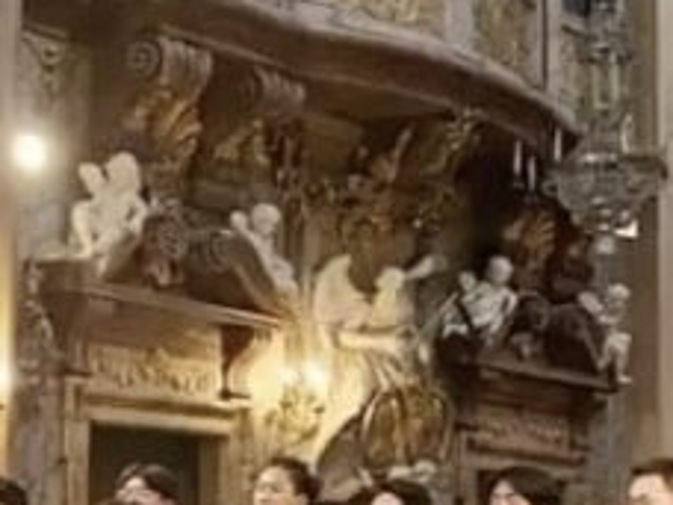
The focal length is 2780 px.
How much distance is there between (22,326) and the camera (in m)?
12.9

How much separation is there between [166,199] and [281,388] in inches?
53.7

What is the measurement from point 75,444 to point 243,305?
54.1 inches

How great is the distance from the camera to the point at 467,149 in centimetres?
1588

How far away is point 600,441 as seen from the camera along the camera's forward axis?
58.7 feet

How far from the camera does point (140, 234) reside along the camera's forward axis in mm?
13240

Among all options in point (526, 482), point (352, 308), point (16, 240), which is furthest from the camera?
point (352, 308)

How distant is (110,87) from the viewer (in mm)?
13575

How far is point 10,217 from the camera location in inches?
489

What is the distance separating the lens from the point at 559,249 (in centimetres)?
1719

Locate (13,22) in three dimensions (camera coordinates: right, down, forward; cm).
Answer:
(-146, -104, 1250)

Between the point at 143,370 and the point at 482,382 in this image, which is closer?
the point at 143,370

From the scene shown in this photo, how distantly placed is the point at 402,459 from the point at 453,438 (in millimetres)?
787

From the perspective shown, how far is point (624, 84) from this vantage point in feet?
59.3

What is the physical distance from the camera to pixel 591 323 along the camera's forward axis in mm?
17127

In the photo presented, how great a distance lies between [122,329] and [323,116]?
228 cm

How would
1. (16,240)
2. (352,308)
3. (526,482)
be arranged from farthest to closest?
1. (352,308)
2. (16,240)
3. (526,482)

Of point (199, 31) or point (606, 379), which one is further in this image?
point (606, 379)

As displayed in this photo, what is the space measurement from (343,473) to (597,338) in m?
3.00

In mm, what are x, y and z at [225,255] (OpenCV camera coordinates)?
(-550, 15, 13803)

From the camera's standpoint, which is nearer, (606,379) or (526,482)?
(526,482)

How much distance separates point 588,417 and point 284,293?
3.99 m

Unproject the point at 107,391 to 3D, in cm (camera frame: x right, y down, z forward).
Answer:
(-111, 67, 1342)
